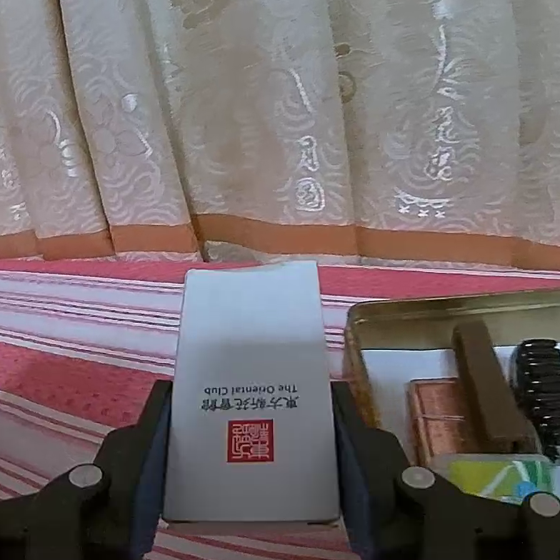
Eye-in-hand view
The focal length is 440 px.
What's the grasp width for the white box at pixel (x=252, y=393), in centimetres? Side to side, the width of the white box at pixel (x=252, y=393) is about 4.0 cm.
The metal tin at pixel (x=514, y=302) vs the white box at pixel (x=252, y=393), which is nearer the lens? Of the metal tin at pixel (x=514, y=302) and the white box at pixel (x=252, y=393), the shallower in depth is the white box.
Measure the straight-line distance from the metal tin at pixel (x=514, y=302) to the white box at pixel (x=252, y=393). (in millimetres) Measured point to point, the metal tin at pixel (x=514, y=302) and the white box at pixel (x=252, y=393) are 217 mm apart.
